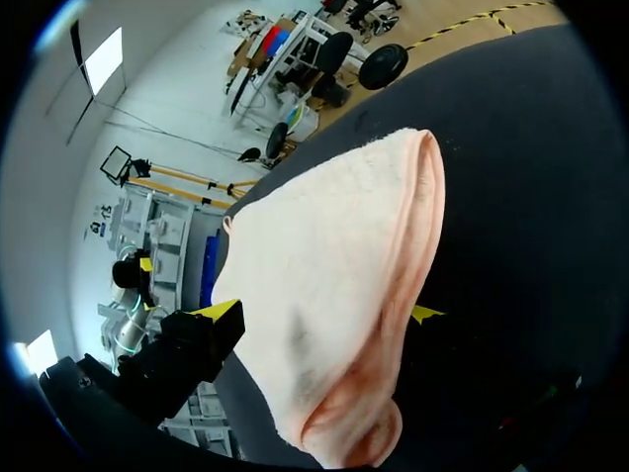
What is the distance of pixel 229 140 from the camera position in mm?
2217

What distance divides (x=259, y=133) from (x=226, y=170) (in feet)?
2.19

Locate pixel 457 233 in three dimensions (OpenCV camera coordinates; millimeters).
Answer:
(73, -1, 88)

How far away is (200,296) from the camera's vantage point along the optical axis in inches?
76.67

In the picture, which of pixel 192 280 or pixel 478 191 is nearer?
pixel 478 191

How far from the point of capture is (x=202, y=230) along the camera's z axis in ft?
6.64

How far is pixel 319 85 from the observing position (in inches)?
57.12

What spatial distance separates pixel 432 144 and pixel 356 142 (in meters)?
0.09

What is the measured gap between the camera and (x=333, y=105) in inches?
62.52

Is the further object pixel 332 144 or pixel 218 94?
pixel 218 94

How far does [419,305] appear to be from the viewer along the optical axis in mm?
99

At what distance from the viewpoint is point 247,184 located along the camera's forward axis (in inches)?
89.64

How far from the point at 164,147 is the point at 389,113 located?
8.538 feet

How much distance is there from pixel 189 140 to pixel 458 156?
104.89 inches

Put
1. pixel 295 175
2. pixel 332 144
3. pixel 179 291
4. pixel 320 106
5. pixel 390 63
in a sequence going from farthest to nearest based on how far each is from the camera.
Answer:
pixel 320 106
pixel 179 291
pixel 390 63
pixel 295 175
pixel 332 144

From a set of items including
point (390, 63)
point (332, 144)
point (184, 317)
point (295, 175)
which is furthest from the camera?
point (390, 63)

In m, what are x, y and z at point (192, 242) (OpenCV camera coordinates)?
(-1.310, 0.077, 1.963)

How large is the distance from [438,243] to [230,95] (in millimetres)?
2256

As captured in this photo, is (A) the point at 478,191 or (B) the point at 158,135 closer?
(A) the point at 478,191

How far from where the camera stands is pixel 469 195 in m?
0.08

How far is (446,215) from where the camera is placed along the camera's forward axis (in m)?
0.10

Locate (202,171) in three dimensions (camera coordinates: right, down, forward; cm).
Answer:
(-129.0, -73.1, 206.2)

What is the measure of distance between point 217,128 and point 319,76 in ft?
4.75
